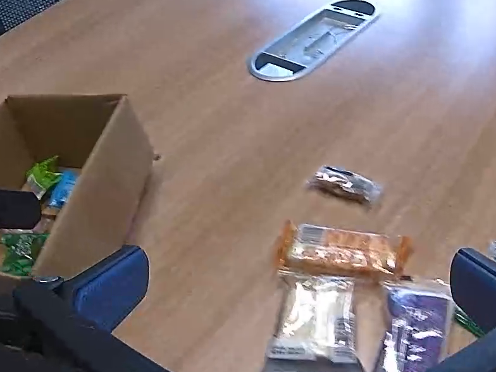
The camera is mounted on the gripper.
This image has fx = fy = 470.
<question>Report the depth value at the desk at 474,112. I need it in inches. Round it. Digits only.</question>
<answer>20</answer>
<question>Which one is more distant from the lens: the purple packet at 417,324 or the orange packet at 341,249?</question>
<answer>orange packet</answer>
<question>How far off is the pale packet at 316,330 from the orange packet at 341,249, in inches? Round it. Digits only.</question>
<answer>3</answer>
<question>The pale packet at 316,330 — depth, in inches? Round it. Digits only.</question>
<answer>12</answer>
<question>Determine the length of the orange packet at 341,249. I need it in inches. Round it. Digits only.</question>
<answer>4</answer>
